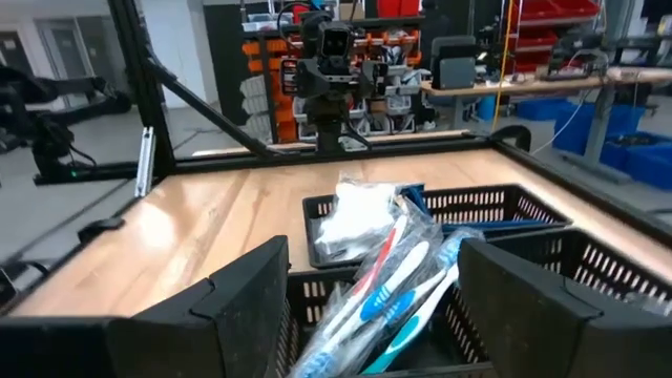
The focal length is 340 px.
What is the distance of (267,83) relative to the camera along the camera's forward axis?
2.71m

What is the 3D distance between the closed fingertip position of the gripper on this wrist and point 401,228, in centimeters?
20.2

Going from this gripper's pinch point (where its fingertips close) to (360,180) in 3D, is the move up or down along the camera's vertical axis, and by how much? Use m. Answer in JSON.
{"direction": "up", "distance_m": 0.038}

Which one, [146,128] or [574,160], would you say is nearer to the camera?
[146,128]

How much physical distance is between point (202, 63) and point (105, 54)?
49.25 inches

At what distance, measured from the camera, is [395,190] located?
41.6 centimetres

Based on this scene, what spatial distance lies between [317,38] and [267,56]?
2260 millimetres

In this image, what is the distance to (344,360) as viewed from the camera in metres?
0.23

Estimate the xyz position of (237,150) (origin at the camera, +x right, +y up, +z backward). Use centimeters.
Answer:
(-25.3, 9.9, -84.1)

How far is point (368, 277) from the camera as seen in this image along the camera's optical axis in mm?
279

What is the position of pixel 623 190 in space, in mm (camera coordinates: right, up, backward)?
(2053, 1, -2437)

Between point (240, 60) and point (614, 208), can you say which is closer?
point (614, 208)

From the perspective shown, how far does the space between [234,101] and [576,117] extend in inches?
135.94

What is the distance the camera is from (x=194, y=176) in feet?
2.36

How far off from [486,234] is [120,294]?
396 millimetres

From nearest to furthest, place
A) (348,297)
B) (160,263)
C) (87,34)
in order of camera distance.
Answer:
(348,297) < (160,263) < (87,34)

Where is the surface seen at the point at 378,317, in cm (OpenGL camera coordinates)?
(2.9, -9.5, -25.4)

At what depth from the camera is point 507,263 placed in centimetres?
8.2

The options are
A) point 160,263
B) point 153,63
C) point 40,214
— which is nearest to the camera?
point 160,263

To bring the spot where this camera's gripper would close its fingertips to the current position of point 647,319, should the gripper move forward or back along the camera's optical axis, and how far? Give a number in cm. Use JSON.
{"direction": "back", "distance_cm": 5.2}

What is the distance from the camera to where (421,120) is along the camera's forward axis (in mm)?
2463

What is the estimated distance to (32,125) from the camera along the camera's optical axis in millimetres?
677

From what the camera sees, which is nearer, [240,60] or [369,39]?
[369,39]

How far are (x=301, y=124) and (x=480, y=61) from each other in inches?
58.29

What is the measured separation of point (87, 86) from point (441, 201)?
34.27 inches

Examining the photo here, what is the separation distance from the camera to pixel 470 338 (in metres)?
0.27

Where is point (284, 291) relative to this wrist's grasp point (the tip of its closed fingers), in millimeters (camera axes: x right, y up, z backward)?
(-27, -11, 11)
